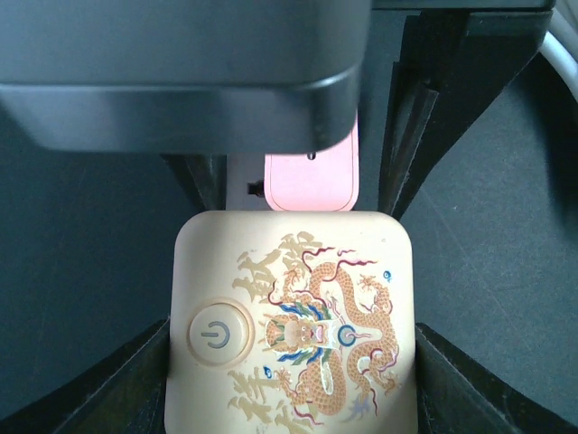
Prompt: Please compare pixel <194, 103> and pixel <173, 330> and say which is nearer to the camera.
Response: pixel <194, 103>

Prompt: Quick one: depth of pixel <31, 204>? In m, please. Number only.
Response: 0.188

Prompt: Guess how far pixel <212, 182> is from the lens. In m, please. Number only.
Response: 0.131

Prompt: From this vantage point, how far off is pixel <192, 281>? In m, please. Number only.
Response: 0.076

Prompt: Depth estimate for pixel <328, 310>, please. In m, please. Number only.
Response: 0.073

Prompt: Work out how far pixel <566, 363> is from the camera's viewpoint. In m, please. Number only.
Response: 0.156

